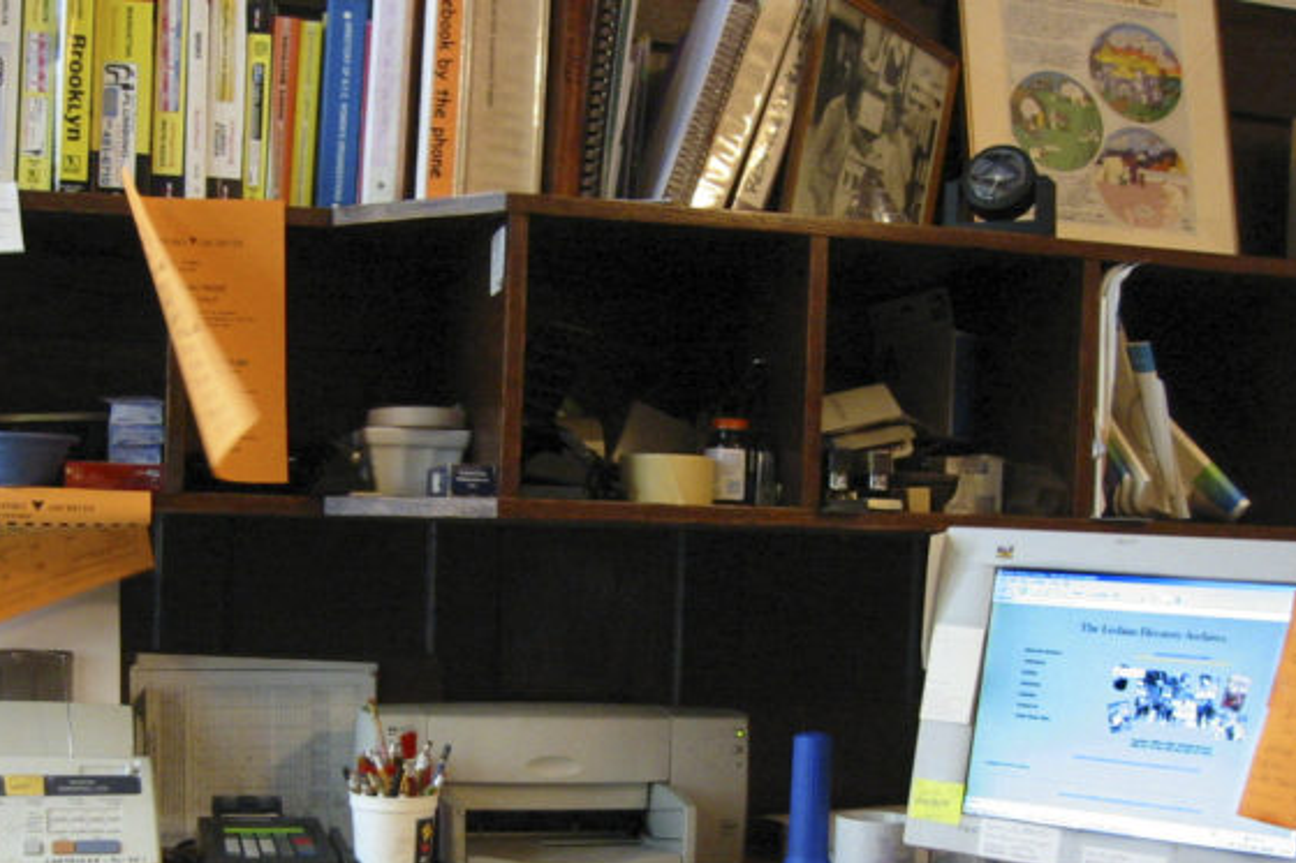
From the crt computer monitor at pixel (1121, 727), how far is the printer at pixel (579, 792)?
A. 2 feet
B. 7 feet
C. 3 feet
A.
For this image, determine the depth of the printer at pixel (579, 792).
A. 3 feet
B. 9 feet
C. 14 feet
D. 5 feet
B.
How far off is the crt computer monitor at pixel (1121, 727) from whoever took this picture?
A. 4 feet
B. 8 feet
B.
